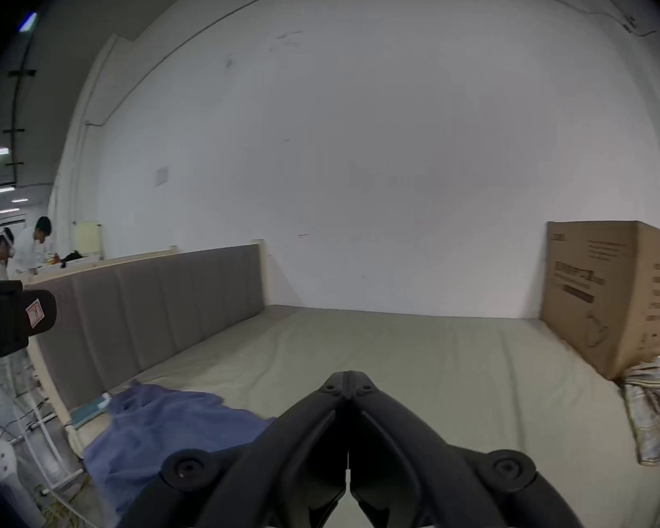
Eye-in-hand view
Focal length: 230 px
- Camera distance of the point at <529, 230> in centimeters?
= 81.7
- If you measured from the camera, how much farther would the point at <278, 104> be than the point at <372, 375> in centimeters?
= 56.7
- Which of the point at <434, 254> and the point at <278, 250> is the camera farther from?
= point at <278, 250>
